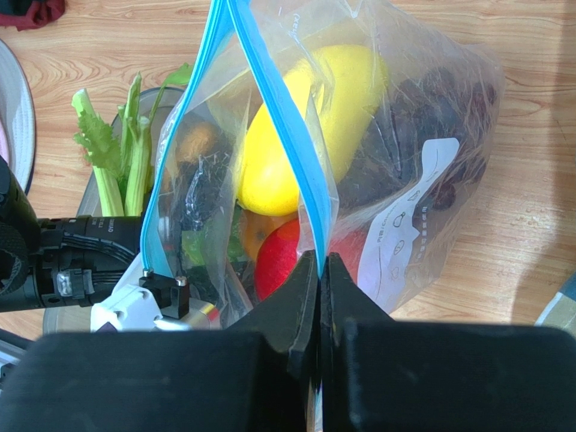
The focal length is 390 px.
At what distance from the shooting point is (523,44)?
27.6 centimetres

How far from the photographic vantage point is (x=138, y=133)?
1.179 feet

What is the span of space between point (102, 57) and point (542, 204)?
0.484m

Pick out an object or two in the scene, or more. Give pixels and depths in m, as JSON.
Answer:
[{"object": "yellow lemon", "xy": [272, 172], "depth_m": 0.215}, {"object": "red fruit", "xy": [281, 257], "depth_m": 0.231}]

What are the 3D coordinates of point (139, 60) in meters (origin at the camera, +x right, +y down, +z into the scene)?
(-0.164, -0.173, 0.442)

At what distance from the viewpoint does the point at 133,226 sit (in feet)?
0.854

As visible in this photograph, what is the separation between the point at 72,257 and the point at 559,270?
0.345 metres

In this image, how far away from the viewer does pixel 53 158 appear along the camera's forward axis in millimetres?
527

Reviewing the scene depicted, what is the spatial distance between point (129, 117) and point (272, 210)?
196 mm

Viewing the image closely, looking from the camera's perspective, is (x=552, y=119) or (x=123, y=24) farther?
(x=123, y=24)

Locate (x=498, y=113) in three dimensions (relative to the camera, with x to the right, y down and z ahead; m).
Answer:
(0.163, -0.079, 0.286)

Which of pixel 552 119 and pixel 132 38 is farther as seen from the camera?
pixel 132 38

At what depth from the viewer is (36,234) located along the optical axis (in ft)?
0.741

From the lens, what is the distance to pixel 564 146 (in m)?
0.272

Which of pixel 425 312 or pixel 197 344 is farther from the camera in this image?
pixel 425 312

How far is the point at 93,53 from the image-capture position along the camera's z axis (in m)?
0.471

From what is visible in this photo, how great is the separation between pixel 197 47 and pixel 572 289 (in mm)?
393

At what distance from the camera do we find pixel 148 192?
380 millimetres
